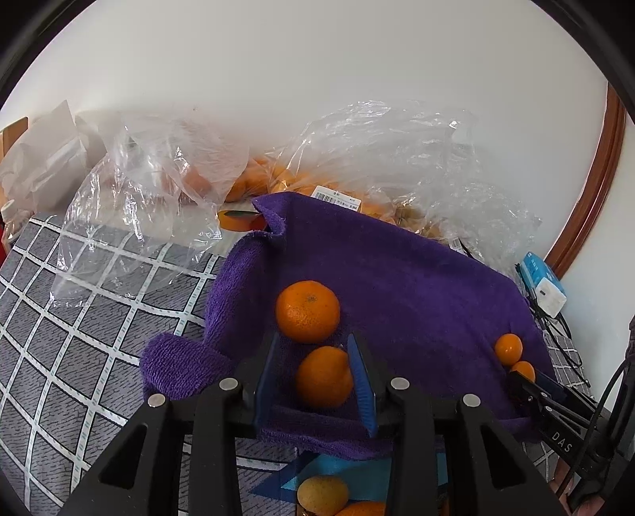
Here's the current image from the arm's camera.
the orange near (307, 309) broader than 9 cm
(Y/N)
N
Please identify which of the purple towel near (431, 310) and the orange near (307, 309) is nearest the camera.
the orange
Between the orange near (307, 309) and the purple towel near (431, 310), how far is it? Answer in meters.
around 0.138 m
